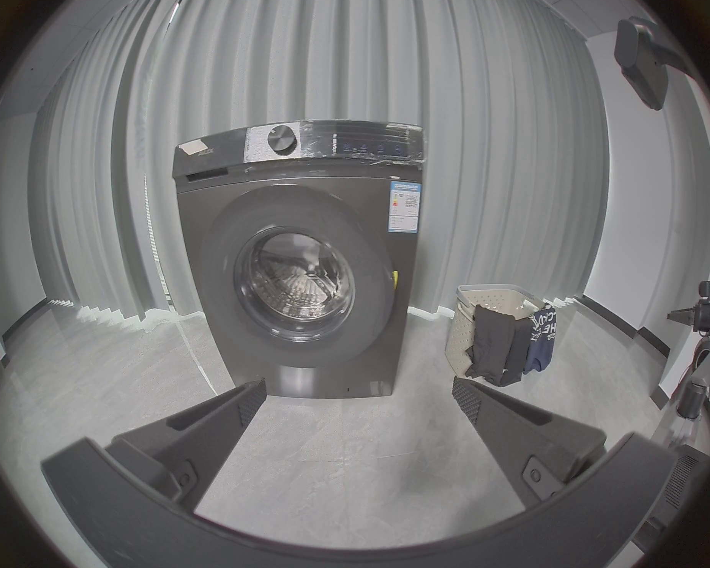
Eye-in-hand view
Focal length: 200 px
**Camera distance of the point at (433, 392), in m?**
0.696 meters

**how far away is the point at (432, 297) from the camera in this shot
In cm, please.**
115.6 centimeters

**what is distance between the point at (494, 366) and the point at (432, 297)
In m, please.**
0.621 meters

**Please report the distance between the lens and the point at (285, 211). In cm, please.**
37.1 centimeters

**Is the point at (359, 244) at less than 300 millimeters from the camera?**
no

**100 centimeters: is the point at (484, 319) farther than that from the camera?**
no

